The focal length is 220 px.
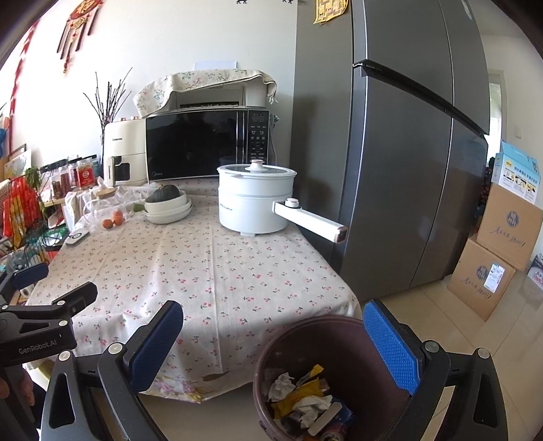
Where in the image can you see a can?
(334, 436)

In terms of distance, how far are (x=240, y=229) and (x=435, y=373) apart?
573 millimetres

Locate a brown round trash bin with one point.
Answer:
(301, 344)

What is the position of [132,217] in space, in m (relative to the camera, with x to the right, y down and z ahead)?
(-0.513, -0.021, 0.680)

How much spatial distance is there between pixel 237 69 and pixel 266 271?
64.2cm

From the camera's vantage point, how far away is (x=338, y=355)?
0.365 meters

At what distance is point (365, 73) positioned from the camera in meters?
0.419

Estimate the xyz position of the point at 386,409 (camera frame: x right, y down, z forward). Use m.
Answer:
(0.199, 0.317, 0.220)

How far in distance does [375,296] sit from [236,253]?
565 millimetres

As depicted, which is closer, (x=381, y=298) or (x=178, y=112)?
(x=178, y=112)

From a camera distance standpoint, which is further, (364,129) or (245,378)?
(364,129)

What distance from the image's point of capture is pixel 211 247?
1.734 feet

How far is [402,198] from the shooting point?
0.573 meters

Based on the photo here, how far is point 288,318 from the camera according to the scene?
330 mm

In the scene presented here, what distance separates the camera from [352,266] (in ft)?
2.043

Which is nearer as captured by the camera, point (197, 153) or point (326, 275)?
point (326, 275)

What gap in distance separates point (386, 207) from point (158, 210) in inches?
27.53

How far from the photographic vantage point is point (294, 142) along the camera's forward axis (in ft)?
3.237

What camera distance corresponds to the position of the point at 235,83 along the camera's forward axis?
65.3 centimetres
